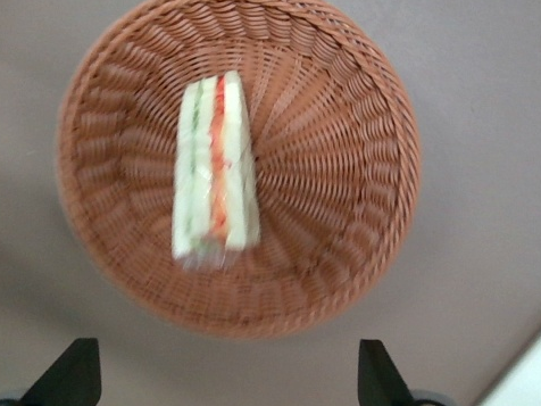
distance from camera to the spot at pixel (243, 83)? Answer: 36.8 centimeters
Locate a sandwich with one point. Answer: (216, 180)
